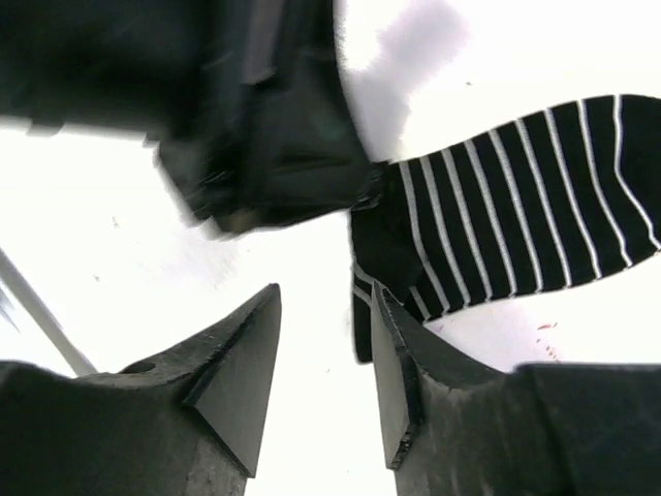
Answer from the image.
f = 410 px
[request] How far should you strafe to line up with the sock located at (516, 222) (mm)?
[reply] right: 90 mm
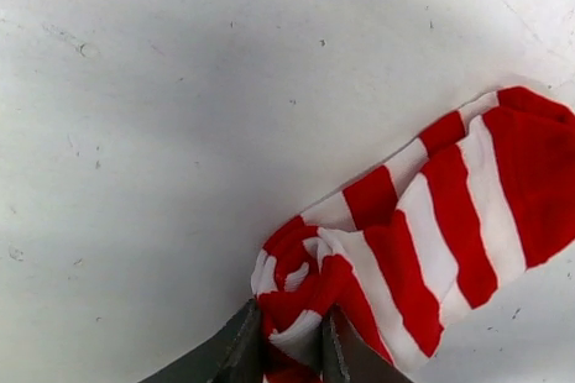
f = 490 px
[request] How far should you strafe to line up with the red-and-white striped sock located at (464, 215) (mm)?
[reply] right: 57 mm
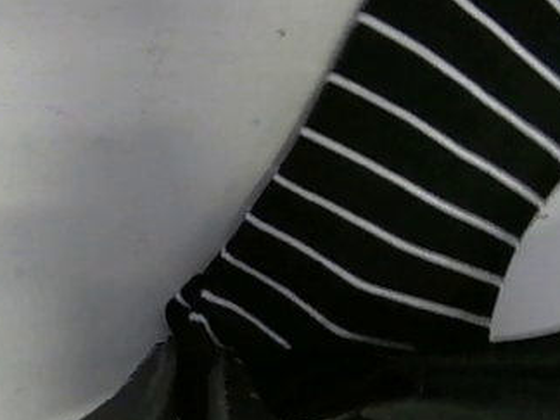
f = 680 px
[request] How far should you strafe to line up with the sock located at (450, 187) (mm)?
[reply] right: 59 mm
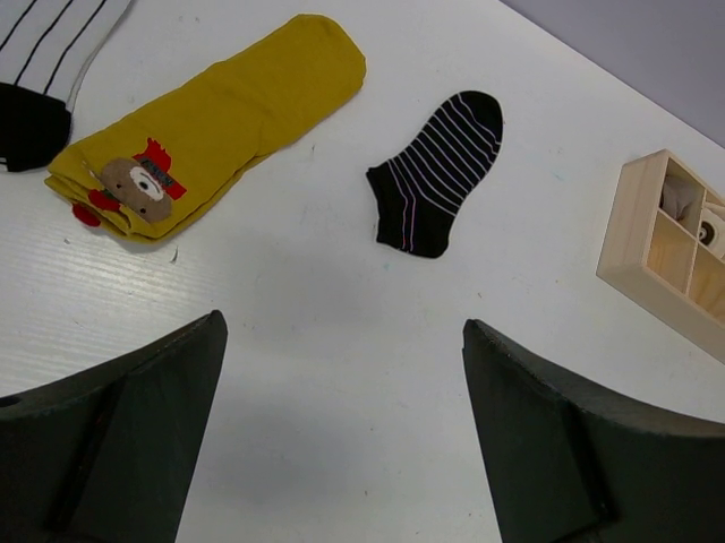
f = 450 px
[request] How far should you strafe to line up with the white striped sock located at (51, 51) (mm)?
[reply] left: 214 mm
